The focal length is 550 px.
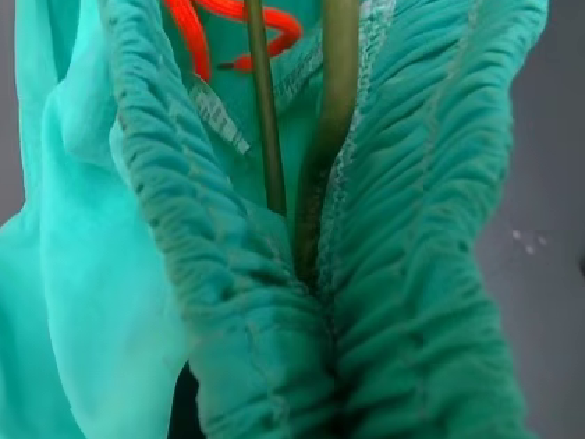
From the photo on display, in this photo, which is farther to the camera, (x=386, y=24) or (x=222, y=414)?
(x=386, y=24)

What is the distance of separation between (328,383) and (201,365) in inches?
0.69

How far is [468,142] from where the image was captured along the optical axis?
0.072 m

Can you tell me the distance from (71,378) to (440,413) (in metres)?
0.073

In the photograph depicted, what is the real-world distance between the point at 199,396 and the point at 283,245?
0.031 meters

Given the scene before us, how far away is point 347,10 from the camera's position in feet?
0.271

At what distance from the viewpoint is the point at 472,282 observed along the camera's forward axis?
0.069 meters

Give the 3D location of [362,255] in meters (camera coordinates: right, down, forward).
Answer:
(0.009, 0.005, 0.075)

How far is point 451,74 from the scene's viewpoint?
8.1cm

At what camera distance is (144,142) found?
0.069 m

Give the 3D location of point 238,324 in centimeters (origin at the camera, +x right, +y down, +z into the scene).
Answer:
(-0.6, 1.2, 6.6)

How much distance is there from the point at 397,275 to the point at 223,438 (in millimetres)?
29

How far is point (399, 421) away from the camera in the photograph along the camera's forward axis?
6.8 cm

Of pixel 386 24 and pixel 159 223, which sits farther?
pixel 386 24

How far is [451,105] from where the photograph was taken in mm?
77

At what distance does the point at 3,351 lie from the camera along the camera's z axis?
169 mm

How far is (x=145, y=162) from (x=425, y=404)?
0.148 ft

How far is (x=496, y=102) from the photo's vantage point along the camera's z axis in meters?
0.074

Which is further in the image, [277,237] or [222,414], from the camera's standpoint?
[277,237]

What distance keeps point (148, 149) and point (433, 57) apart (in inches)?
1.82

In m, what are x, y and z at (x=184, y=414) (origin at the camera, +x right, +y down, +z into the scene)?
(-0.013, 0.024, 0.066)
